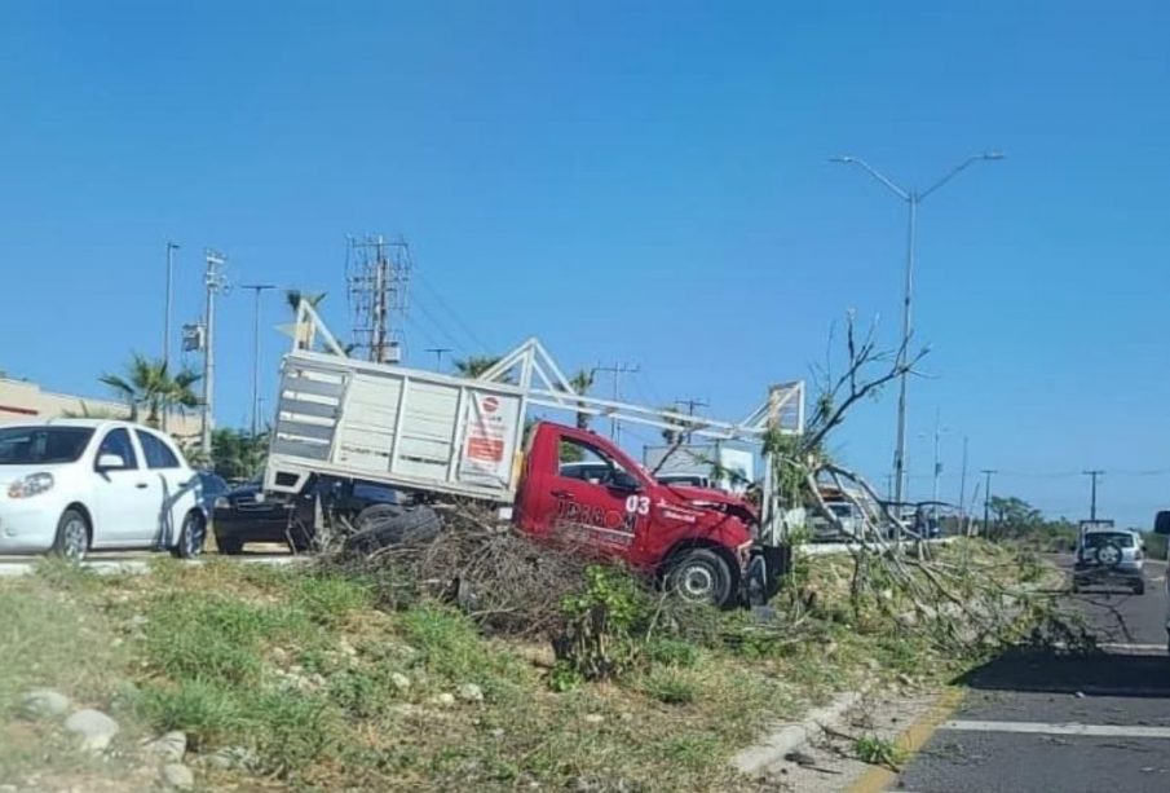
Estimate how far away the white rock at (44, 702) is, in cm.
694.9
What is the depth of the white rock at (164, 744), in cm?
692.2
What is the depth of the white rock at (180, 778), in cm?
661.7
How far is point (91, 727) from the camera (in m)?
6.859
